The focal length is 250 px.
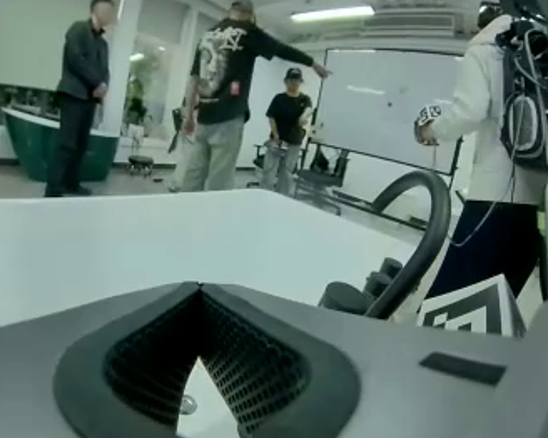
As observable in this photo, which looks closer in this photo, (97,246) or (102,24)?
(97,246)

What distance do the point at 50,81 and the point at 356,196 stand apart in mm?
4629

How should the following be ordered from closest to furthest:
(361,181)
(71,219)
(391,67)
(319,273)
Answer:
(71,219)
(319,273)
(391,67)
(361,181)

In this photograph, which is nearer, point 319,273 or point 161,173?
point 319,273

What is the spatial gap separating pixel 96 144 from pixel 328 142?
2.186 meters

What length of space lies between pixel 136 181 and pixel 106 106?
1049 millimetres

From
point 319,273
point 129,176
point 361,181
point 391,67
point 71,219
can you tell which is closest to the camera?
point 71,219

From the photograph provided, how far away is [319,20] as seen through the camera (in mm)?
3336

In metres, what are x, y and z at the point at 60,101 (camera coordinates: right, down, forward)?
(-1.439, -0.774, 1.184)

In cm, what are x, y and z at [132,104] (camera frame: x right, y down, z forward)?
(-178.9, -146.5, 266.7)

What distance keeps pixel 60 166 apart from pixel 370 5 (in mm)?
3594

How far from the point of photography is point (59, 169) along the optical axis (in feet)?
4.490

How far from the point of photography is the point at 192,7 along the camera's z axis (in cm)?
263.2

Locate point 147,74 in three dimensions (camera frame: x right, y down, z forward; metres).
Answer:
(-1.588, -1.887, 2.638)

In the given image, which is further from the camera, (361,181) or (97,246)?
(361,181)

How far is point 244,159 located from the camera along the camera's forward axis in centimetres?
448.7

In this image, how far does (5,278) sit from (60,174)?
1403 millimetres

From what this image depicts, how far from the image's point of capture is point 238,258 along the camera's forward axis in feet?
3.544

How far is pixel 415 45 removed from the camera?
2.926 m

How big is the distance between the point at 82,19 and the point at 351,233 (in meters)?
3.321

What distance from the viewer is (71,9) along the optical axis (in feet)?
4.974

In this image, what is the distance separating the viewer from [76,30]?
1.028 m

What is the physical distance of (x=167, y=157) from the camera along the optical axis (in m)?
3.416
